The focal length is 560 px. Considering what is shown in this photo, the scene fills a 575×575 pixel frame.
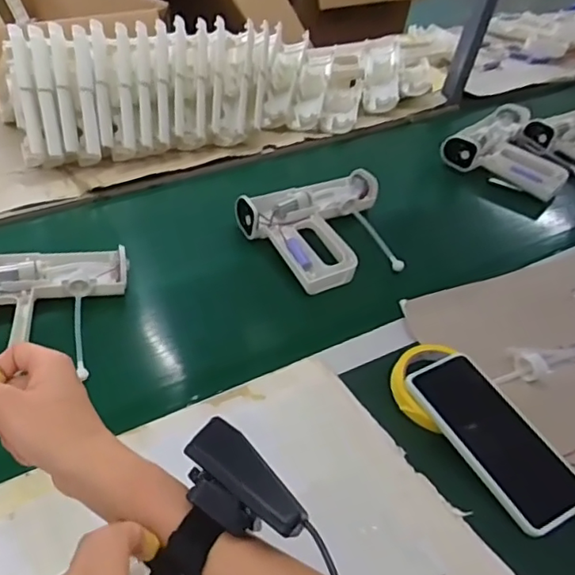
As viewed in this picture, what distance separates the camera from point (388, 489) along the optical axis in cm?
52.7

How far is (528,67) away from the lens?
5.284ft

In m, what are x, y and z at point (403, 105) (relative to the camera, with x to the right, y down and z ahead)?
(0.216, -0.365, 1.231)

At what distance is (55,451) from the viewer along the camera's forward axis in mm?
299

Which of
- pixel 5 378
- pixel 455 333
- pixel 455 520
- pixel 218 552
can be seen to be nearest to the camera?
pixel 218 552

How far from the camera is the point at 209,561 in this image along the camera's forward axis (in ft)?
0.925

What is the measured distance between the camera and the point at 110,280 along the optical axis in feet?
2.162

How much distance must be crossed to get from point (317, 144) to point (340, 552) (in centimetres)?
80.0

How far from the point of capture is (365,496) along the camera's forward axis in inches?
20.43

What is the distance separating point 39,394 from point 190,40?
34.19 inches

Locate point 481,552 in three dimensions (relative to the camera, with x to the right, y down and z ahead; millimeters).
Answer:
(152, 219, 496)

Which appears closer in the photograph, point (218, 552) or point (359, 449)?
point (218, 552)

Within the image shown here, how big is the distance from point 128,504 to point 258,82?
0.873 m

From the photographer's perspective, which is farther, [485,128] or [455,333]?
[485,128]

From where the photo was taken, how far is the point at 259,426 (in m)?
0.547

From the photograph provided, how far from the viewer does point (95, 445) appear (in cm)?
30.1

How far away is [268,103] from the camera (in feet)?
3.629

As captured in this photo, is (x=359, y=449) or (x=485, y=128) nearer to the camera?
(x=359, y=449)

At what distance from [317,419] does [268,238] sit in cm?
30.6

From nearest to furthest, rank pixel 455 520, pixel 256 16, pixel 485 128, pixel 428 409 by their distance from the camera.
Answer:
pixel 455 520 < pixel 428 409 < pixel 485 128 < pixel 256 16

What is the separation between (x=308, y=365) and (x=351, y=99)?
74.3 cm

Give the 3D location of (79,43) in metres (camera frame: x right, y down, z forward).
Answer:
(-0.339, -0.394, 0.877)

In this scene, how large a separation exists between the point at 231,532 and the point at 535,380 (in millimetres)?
464
